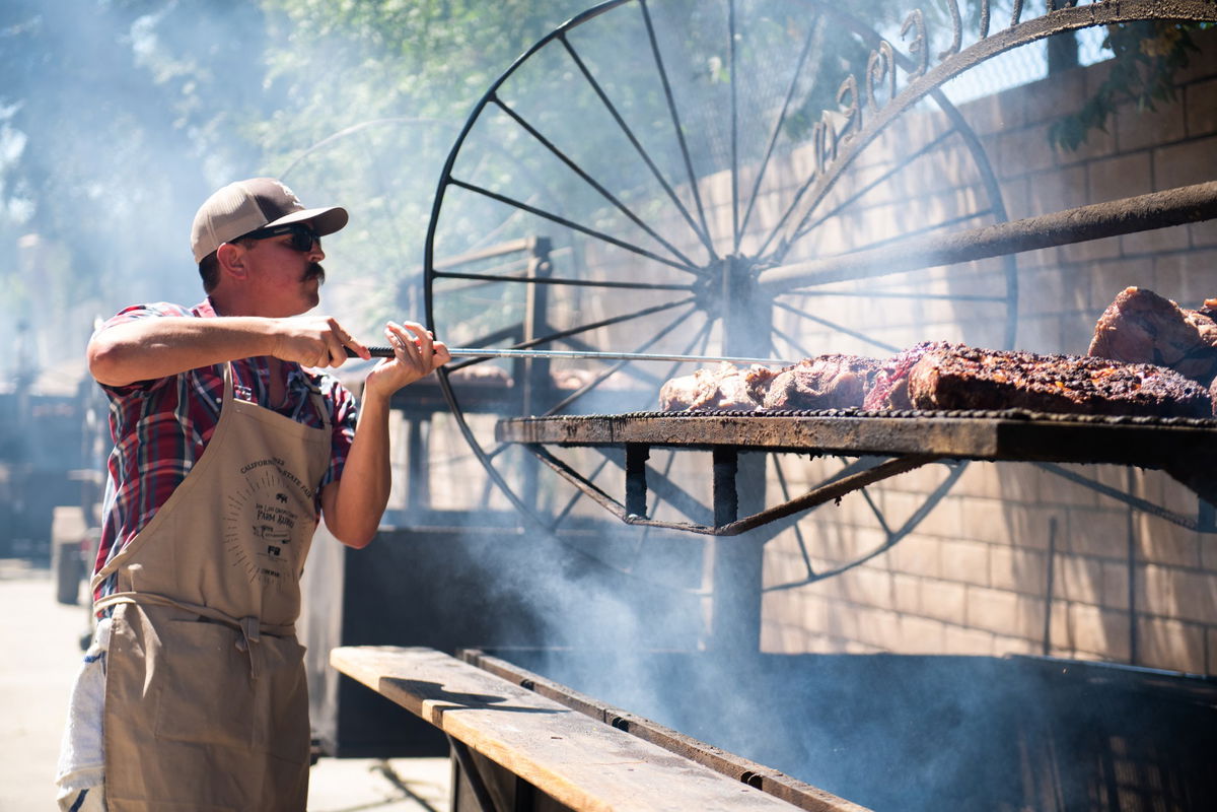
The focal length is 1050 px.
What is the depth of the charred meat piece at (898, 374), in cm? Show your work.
Edges: (863, 409), (948, 344)
Actual size ≈ 19.3 cm
Size in the image = √((948 - 863)² + (409 - 344)²) = 107 px
Depth = focal length × actual size / size in the image = 1050 × 19.3 / 107 = 189.4 cm
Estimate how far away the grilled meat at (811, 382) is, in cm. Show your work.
Edges: (765, 384), (872, 383)
Actual size ≈ 21.7 cm
Size in the image = √((872 - 765)² + (384 - 383)²) = 107 px
Depth = focal length × actual size / size in the image = 1050 × 21.7 / 107 = 212.9 cm
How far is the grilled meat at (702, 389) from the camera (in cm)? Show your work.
Edges: (658, 404), (756, 402)
Actual size ≈ 22.9 cm
Size in the image = √((756 - 658)² + (404 - 402)²) = 98 px
Depth = focal length × actual size / size in the image = 1050 × 22.9 / 98 = 245.4 cm
